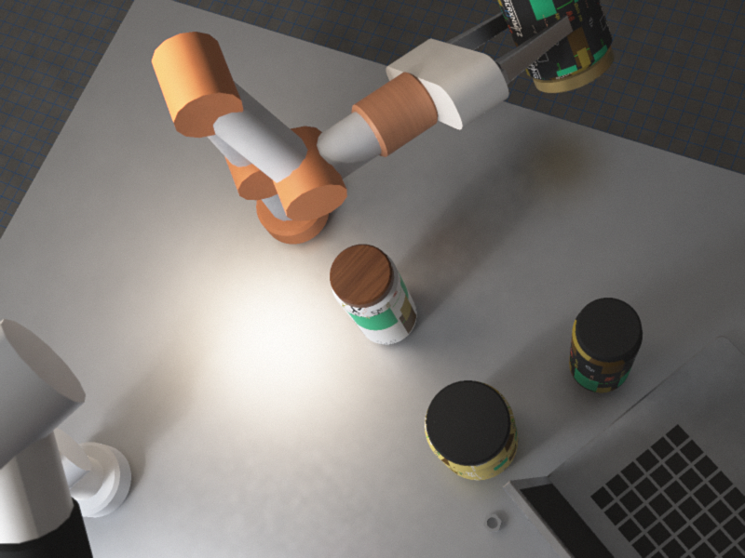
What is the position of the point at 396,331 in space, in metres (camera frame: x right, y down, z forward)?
(0.024, 0.054, 0.917)

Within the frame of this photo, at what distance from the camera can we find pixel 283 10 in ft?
6.89

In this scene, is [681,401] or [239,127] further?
[681,401]

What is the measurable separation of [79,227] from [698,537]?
2.507 ft

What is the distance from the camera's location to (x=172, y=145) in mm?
1086

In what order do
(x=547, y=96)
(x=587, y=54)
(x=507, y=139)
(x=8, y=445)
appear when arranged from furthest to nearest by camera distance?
(x=547, y=96)
(x=507, y=139)
(x=587, y=54)
(x=8, y=445)

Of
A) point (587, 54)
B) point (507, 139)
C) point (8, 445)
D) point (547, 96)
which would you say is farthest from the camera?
point (547, 96)

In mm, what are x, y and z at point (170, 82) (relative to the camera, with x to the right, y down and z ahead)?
(-164, -160, 725)

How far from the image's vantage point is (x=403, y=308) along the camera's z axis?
88.6 centimetres

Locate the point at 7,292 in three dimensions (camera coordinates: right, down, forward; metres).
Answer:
(-0.436, 0.016, 1.066)

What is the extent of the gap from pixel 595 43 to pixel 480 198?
0.22 m

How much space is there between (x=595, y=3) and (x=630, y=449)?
0.43 meters

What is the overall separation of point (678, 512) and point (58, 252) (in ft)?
2.45

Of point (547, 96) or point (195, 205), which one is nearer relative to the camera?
point (195, 205)

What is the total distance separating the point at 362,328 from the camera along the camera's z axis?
2.978 ft

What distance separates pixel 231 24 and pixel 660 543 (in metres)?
0.78

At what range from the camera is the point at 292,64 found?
1089 millimetres

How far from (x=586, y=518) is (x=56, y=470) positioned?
55.5cm

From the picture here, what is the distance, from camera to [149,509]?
0.95 meters

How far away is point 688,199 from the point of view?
94.7 cm

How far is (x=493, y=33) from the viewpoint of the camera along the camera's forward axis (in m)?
0.89

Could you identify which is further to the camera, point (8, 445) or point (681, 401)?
point (681, 401)

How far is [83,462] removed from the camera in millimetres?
870
